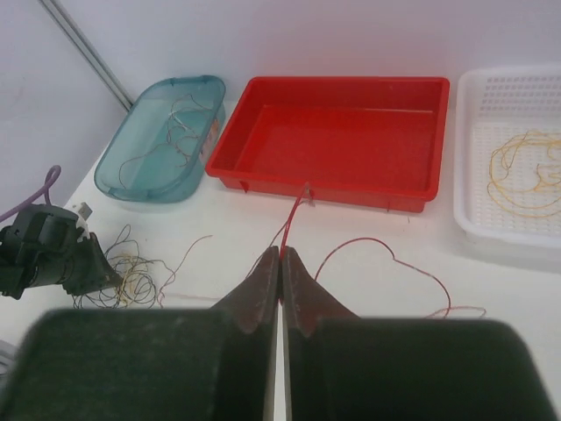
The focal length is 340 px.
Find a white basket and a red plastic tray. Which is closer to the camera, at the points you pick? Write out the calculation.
White basket: pixel (505, 103), depth ≈ 65.3 cm
Red plastic tray: pixel (361, 138), depth ≈ 74.1 cm
Depths: 65.3 < 74.1
Closer to the camera: white basket
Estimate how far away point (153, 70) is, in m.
0.92
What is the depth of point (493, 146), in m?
0.65
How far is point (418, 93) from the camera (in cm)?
70.7
